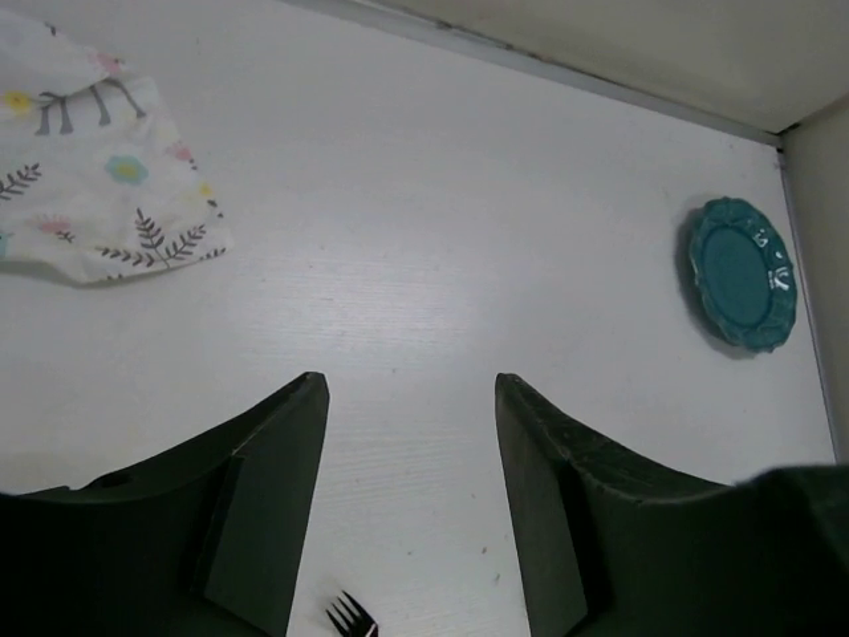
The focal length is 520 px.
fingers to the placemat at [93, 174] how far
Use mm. 341 millimetres
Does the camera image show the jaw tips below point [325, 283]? yes
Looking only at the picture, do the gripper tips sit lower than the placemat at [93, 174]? yes
